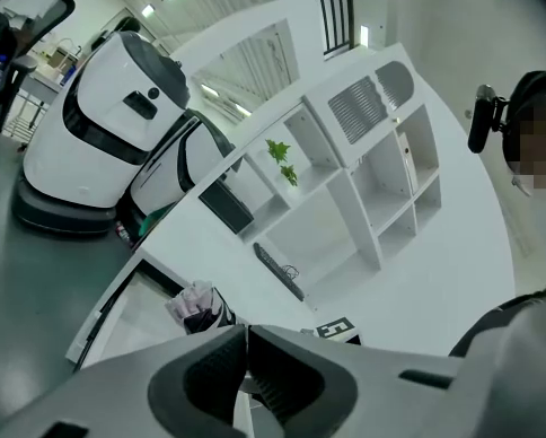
Along the viewing direction, how far away is the umbrella located at column 200, row 306? Reply in plain English. -> Roughly 17.1 cm.
How far off is pixel column 152, row 324 from whoever took this picture? Reply in plain English. -> Looks like 22.7 cm.
Estimate the distance between the camera and pixel column 98, row 219. Reply in plain English. -> Depth: 66.2 cm.
How far from the camera would you say pixel column 108, row 274 is? Reply in plain English. -> 63.6 cm from the camera.
How much distance lies between pixel column 204, row 140 and the umbrella located at column 200, row 306, point to point? Reply in plain English. -> Straight line: 116.8 cm.
